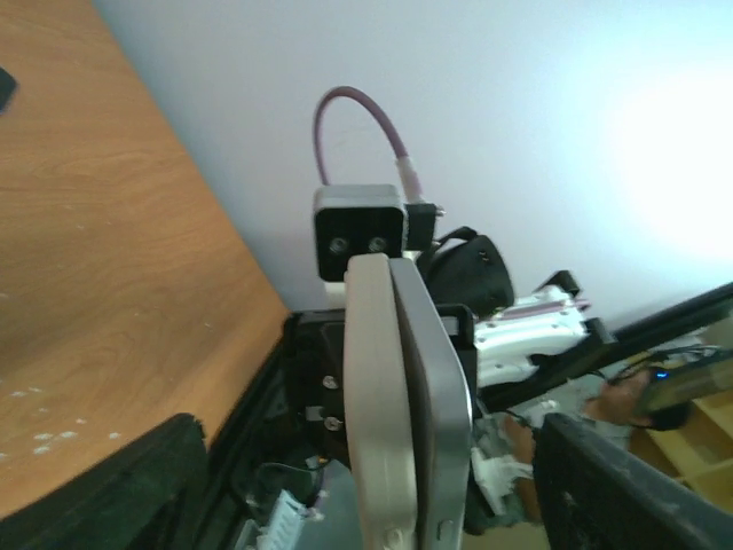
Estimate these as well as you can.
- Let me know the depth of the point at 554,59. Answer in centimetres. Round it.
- 67 cm
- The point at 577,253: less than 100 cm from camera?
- yes
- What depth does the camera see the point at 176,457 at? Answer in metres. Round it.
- 0.08 m
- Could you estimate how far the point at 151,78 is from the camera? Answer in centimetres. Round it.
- 74 cm
